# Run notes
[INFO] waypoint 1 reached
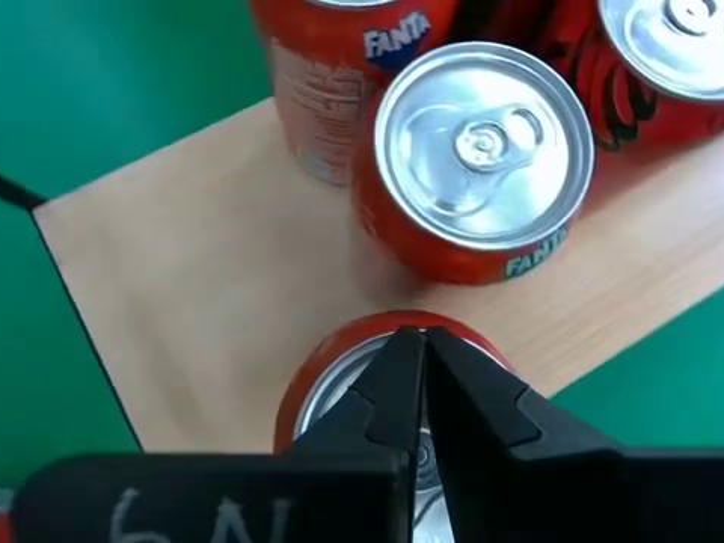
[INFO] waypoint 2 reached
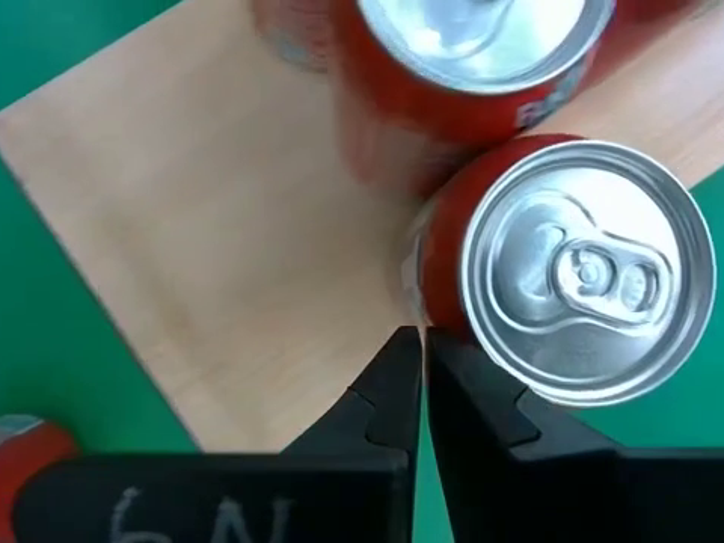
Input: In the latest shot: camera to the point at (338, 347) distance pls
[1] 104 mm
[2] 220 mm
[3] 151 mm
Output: 2
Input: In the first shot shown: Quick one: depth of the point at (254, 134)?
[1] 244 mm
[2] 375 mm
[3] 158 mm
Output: 1
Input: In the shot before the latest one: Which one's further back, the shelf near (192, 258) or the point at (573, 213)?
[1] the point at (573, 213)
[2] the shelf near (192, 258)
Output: 2
